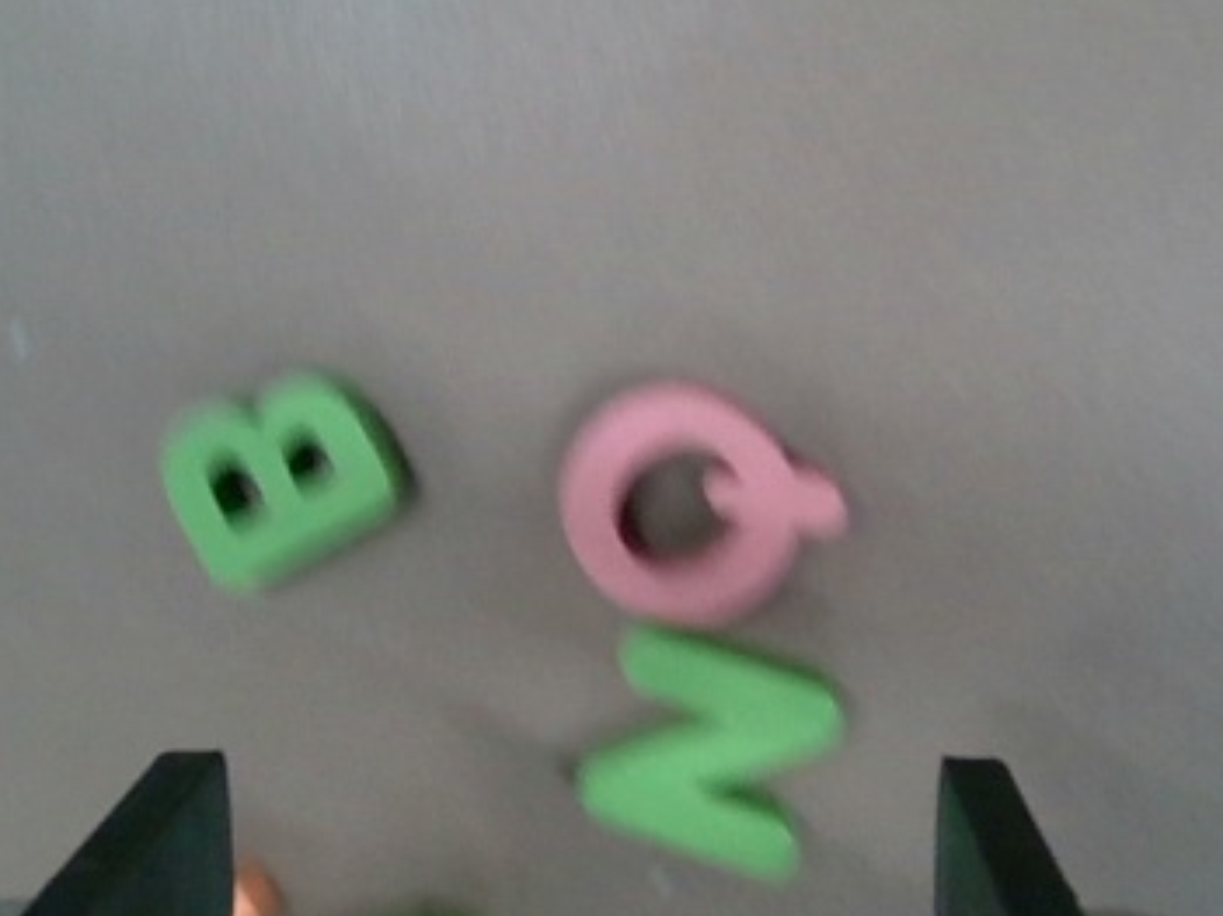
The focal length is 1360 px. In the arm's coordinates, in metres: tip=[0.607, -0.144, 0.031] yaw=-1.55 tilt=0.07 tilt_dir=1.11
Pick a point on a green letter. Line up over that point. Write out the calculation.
Green letter: pixel (674, 788)
Spot straight below the gripper: (610, 749)
Gap right in the image ≈ 0.009 m
Gap up in the image ≈ -0.005 m
Image right, in the arm's axes = (cos(yaw), sin(yaw)) = (cos(-1.55), sin(-1.55)) = (0.021, -1.000)
Image up, in the arm's axes = (-sin(yaw), cos(yaw)) = (1.000, 0.021)
Move = gap right × image right + gap up × image up = 0.009 × (0.021, -1.000) + (-0.005) × (1.000, 0.021) = (-0.005, -0.009) m
New position = tip + move = (0.607, -0.144) + (-0.005, -0.009) = (0.602, -0.153) m
Distance to move = √((-0.005)² + (-0.009)²) = 0.010 m
Lined up already (within 0.02 m)? 0.010 < 0.02, so yes
